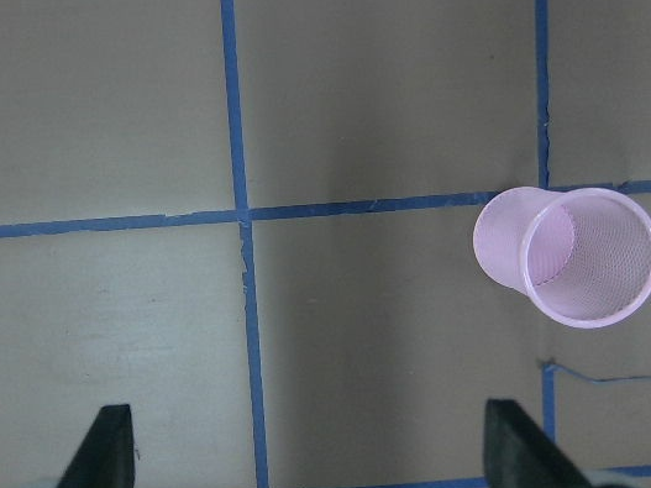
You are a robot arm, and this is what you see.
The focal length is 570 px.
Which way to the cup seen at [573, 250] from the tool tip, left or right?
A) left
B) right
B
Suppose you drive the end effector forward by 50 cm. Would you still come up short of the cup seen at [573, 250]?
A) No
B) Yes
A
